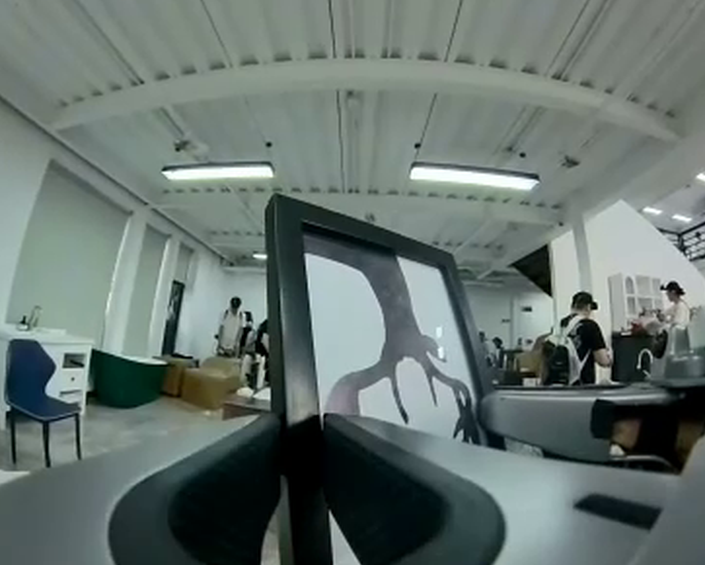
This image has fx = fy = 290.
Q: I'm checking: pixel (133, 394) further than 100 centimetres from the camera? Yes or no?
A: yes
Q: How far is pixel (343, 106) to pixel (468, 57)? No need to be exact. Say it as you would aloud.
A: ninety-five centimetres
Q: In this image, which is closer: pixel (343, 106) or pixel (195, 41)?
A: pixel (195, 41)
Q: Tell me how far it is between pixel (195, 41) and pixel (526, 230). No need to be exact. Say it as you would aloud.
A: four hundred forty-one centimetres
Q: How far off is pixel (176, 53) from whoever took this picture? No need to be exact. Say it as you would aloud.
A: one hundred forty-one centimetres
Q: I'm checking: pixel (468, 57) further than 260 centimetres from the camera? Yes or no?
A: no
